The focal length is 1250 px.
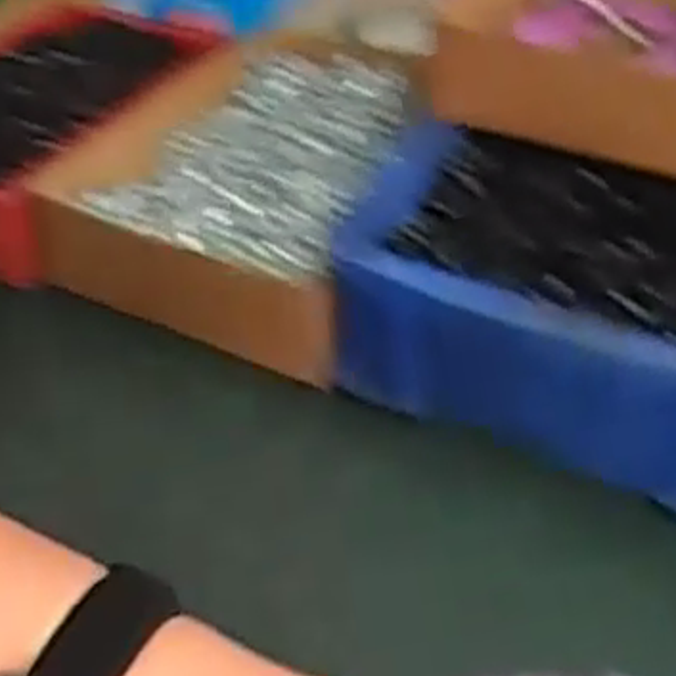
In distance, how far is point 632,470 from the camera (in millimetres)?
501

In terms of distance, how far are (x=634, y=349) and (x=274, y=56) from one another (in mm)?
332

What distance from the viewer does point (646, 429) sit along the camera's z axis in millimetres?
480

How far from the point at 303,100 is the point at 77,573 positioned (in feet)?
1.32

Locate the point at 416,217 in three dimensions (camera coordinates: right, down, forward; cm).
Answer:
(3.5, -5.4, 55.6)

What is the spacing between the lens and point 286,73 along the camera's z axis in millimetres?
702

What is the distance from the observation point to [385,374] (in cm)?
53.0

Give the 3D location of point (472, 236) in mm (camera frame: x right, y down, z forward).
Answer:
(61, -46, 566)

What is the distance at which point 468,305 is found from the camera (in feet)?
1.58

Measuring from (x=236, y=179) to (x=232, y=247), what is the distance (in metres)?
0.08

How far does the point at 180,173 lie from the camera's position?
64.8 cm

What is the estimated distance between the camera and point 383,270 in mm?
494

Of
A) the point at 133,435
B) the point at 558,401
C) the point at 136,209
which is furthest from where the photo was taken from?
the point at 136,209

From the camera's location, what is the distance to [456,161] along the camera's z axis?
571 millimetres

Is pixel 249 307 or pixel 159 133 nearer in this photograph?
pixel 249 307

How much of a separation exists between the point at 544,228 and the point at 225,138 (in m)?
0.21

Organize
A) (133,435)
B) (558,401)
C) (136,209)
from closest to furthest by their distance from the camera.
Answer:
(558,401) < (133,435) < (136,209)

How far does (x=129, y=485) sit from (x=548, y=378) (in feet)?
0.60

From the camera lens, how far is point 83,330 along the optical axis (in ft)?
1.99

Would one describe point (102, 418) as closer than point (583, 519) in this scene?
No

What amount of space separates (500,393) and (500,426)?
0.057ft

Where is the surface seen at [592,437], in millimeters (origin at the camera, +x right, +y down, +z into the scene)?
(102, 39, 502)

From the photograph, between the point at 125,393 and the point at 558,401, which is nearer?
the point at 558,401
